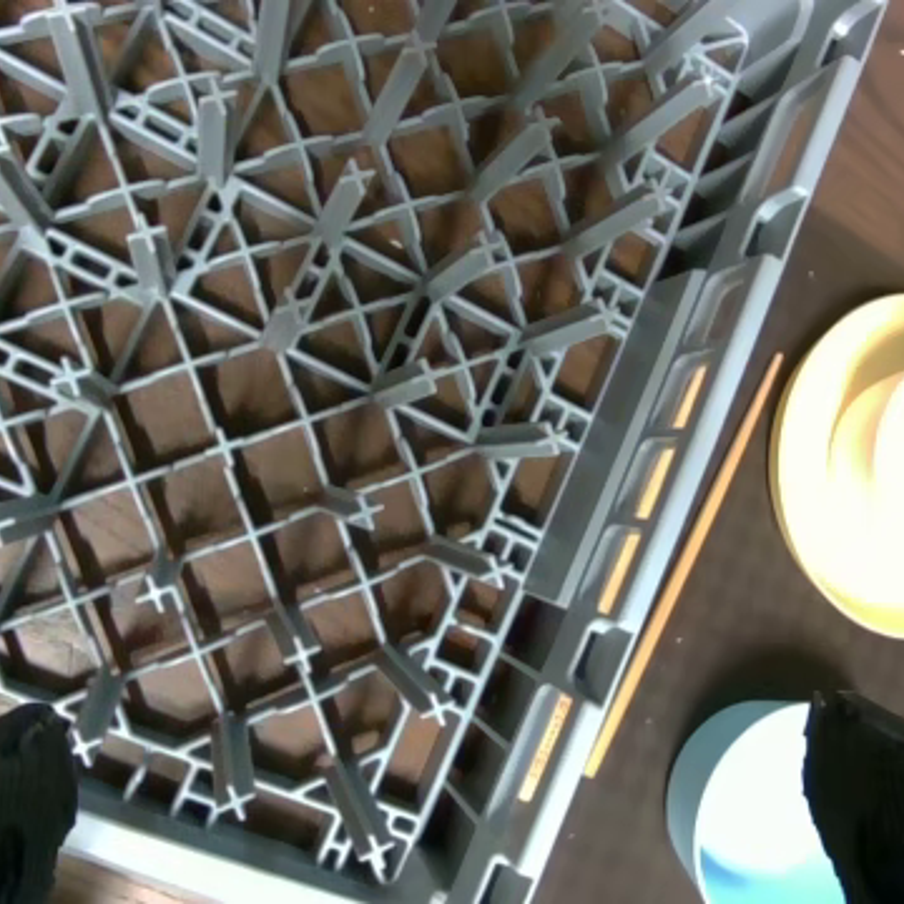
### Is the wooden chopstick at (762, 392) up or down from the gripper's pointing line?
down

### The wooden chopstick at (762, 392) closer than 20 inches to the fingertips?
yes

